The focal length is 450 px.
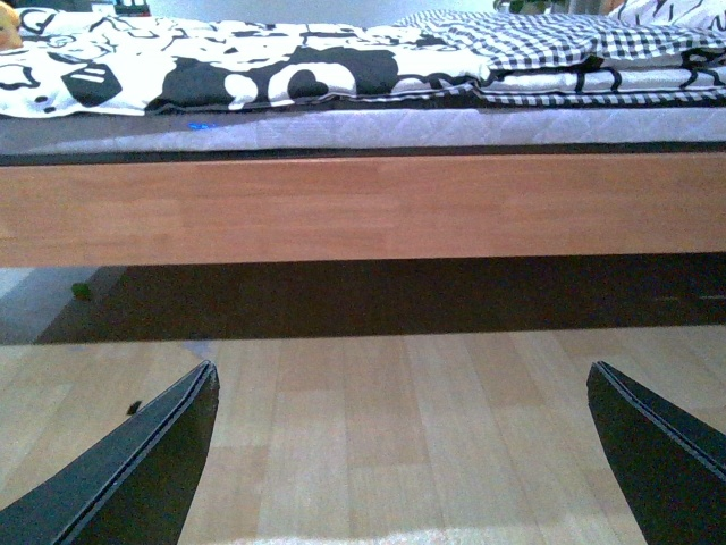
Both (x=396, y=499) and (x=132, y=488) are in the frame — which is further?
(x=396, y=499)

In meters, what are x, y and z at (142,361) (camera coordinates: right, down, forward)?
(-0.445, 0.170, 0.907)

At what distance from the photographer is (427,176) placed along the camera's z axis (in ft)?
2.172

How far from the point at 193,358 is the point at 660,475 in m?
0.938

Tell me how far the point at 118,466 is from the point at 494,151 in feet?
2.254

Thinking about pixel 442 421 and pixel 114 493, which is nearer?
pixel 114 493

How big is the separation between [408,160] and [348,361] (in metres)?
0.432

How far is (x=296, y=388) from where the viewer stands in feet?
2.751

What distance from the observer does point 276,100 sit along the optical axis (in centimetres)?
62.3

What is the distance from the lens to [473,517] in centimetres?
61.3

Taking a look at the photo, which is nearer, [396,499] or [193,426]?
[193,426]

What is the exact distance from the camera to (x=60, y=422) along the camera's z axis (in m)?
0.766

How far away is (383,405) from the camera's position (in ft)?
2.626

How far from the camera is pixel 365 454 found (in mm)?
710

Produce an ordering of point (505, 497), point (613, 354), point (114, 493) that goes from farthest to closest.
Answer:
point (613, 354) → point (505, 497) → point (114, 493)

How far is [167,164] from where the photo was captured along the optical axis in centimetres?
63.6

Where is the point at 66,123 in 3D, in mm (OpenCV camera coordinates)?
(-411, -214, 620)

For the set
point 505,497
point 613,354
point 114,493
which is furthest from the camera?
point 613,354

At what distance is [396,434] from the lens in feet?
2.441

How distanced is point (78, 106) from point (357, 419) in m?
0.631

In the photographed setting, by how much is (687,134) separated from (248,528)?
33.97 inches

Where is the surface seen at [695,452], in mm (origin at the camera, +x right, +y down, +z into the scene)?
(54, 28, 73)

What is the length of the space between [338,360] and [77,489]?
2.797ft
